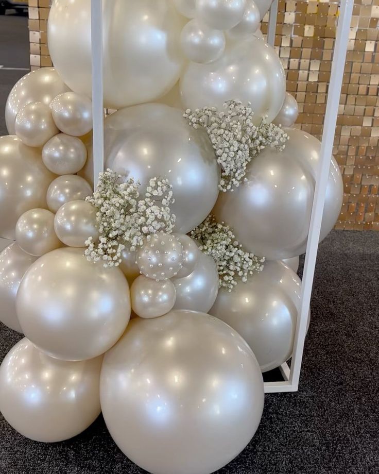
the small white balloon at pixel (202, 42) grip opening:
0.10 m.
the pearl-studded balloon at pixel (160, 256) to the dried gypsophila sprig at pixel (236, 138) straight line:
0.34 m.
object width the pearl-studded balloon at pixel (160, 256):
0.10 m.
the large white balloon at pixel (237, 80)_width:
0.24 m.
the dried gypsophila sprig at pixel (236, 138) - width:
0.19 m.
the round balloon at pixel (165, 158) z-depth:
1.71 m.
